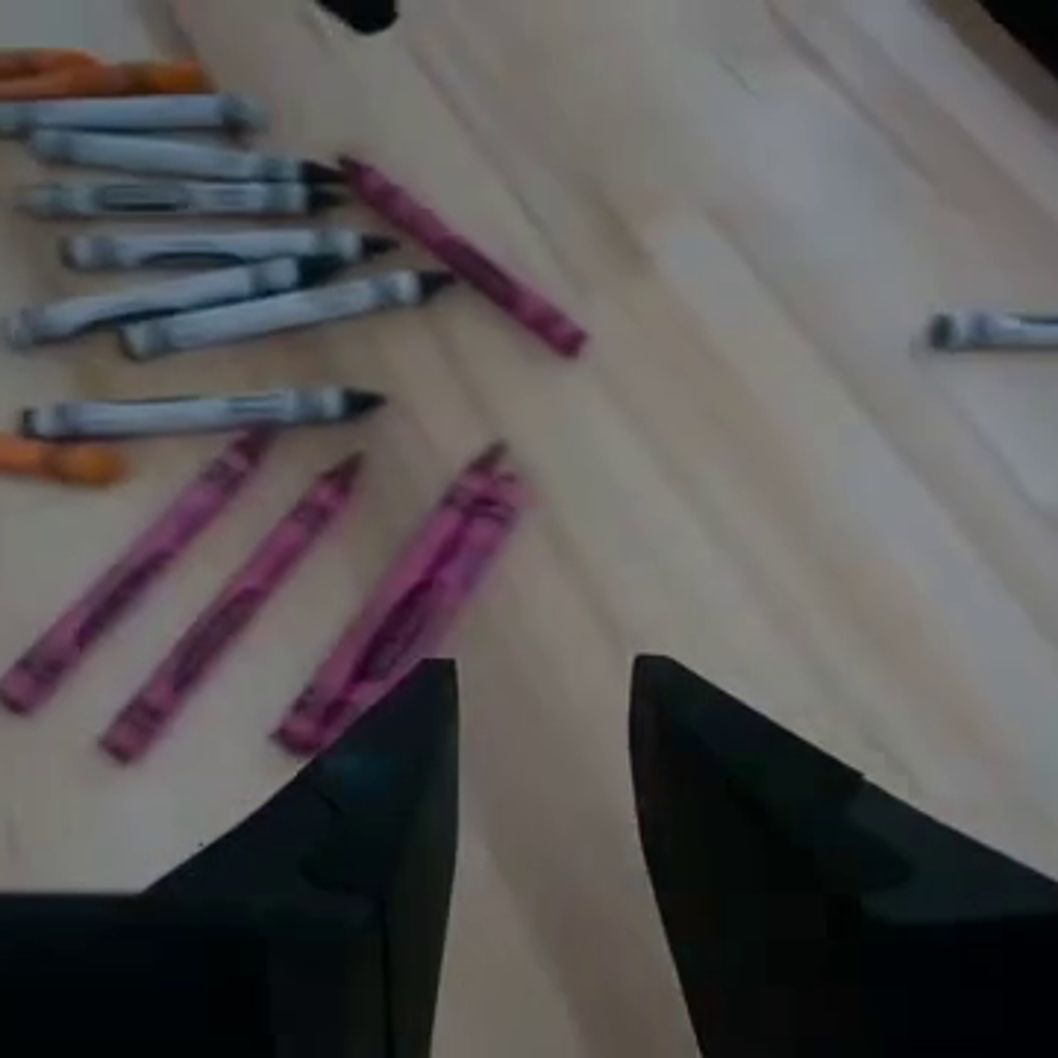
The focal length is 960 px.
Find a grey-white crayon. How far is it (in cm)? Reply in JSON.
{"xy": [166, 336], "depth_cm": 25.3}
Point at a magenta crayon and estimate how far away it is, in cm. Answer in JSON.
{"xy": [121, 589], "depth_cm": 22.7}
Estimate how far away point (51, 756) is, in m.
0.214
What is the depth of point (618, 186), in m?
0.283
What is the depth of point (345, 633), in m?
0.226
